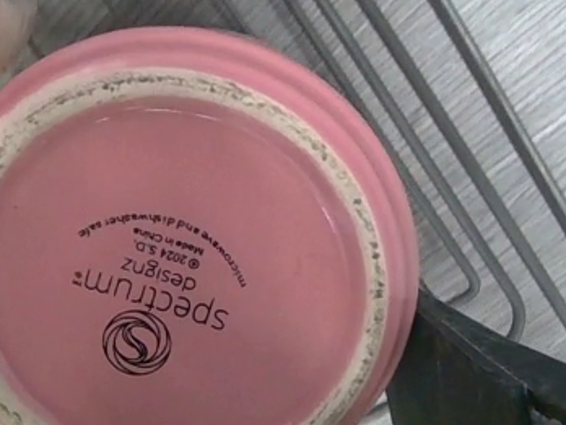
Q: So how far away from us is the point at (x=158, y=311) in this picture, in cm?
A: 12.0 centimeters.
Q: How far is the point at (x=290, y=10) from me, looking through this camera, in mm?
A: 239 millimeters.
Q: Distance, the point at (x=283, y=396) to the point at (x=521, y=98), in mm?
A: 165 millimeters.
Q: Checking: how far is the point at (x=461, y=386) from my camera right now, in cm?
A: 10.5 centimeters.
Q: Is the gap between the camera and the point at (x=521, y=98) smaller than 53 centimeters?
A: Yep.
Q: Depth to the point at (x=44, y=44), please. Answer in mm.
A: 241 millimeters.
